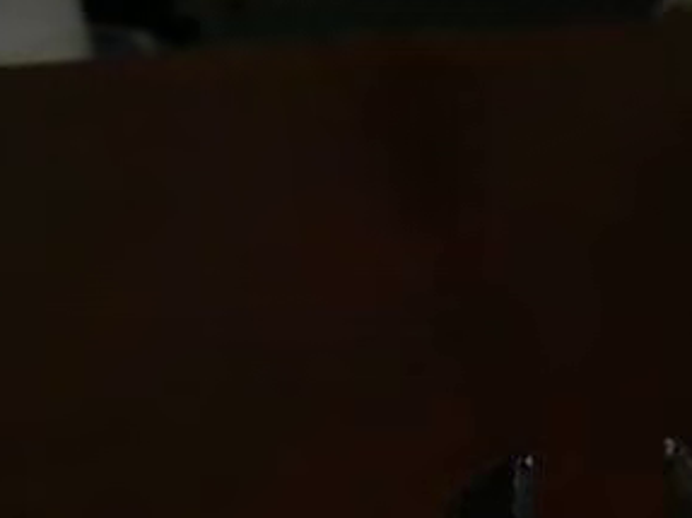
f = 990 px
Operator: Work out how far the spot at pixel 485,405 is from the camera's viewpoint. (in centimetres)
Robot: The camera is 28.6 cm from the spot at pixel 485,405.
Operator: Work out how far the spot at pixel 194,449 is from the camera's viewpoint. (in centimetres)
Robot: The camera is 27.6 cm from the spot at pixel 194,449.
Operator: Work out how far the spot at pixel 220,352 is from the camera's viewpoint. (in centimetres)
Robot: The camera is 30.3 cm from the spot at pixel 220,352.
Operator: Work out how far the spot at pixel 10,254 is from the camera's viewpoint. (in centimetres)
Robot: The camera is 33.3 cm from the spot at pixel 10,254.
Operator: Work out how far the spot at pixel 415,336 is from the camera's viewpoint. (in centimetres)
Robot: The camera is 30.9 cm from the spot at pixel 415,336.
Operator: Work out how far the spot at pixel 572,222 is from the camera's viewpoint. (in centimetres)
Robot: The camera is 35.3 cm from the spot at pixel 572,222.
